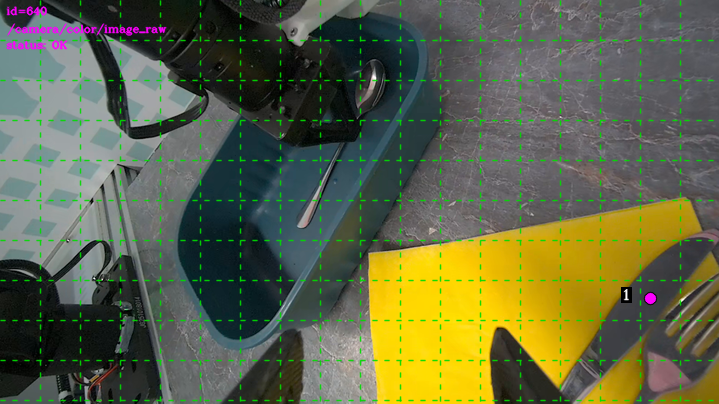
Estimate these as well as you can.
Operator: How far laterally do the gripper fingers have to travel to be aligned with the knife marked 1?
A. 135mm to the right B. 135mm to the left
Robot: A.
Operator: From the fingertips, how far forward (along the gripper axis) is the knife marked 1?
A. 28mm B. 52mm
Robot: B.
